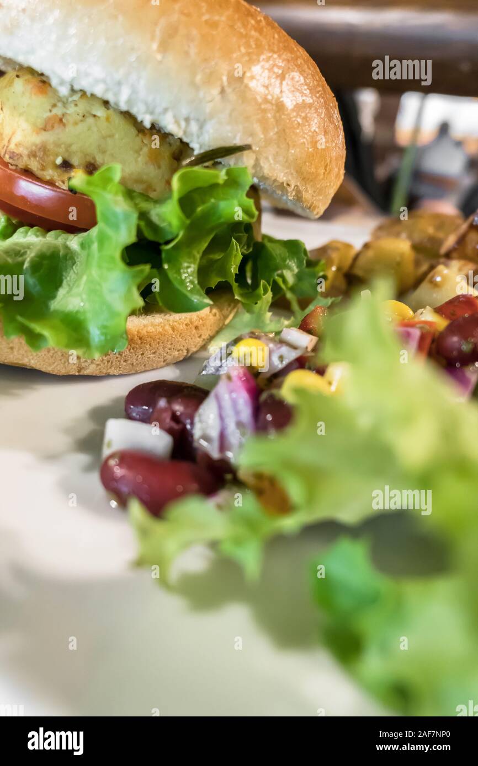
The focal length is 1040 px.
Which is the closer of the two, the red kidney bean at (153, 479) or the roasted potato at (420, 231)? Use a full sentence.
Comparing how far the red kidney bean at (153, 479) and the roasted potato at (420, 231) are from the camera, the nearer is the red kidney bean.

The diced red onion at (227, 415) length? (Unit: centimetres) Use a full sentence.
Lengthwise, the diced red onion at (227, 415) comes in at around 1.5 cm.

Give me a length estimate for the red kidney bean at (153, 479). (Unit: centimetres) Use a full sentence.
The true length of the red kidney bean at (153, 479), not its pixel size, is 1.8 cm.

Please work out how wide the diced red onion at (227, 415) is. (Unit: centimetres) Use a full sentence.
The physical width of the diced red onion at (227, 415) comes out to 0.9 cm.

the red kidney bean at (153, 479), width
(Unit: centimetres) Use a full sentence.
Edge to edge, the red kidney bean at (153, 479) spans 0.8 cm.

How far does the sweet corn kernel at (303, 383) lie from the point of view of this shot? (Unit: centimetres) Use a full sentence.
The scene depth at the sweet corn kernel at (303, 383) is 15.7 cm.

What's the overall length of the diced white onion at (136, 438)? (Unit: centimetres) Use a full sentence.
The longest measurement of the diced white onion at (136, 438) is around 1.1 cm.

